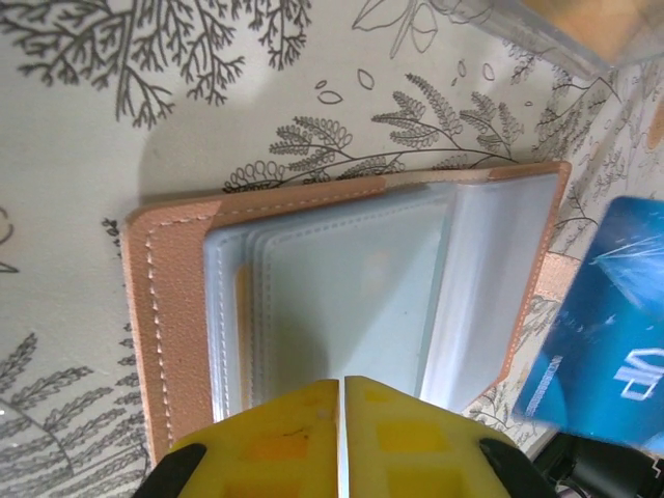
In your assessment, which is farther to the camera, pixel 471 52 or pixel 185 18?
pixel 471 52

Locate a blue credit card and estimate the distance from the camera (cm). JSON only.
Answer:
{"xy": [607, 333], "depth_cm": 12.1}

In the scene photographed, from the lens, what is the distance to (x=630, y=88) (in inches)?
7.48

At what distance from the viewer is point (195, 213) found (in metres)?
0.067

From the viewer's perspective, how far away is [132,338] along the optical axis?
0.073 m

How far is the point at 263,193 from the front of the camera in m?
0.076

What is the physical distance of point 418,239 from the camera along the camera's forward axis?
105 mm

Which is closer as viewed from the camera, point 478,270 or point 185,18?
point 185,18

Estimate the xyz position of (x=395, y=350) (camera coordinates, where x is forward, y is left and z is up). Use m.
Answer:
(0.114, -0.017, -0.028)

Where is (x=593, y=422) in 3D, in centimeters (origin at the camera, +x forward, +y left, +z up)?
(13.0, -8.4, -5.6)

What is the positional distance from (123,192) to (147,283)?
0.015 m

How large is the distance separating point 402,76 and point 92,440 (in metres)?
0.099

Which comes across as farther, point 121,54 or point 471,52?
point 471,52

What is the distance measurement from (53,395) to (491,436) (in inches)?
2.87

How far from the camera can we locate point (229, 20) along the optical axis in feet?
0.213

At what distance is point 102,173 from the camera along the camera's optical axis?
0.061m

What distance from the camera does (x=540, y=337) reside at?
235mm
